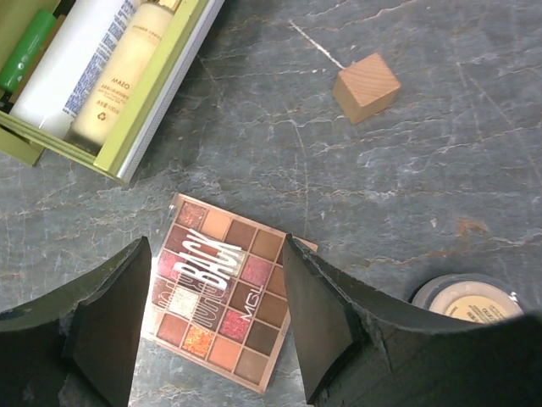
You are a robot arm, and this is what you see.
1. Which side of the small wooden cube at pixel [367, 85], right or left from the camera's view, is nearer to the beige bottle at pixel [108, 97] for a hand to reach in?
left
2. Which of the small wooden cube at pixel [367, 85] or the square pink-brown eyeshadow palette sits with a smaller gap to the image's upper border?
the small wooden cube
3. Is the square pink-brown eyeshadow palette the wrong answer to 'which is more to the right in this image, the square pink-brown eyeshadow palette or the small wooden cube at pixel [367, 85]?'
yes
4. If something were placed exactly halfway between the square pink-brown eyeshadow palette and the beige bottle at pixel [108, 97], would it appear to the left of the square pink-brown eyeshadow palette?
yes
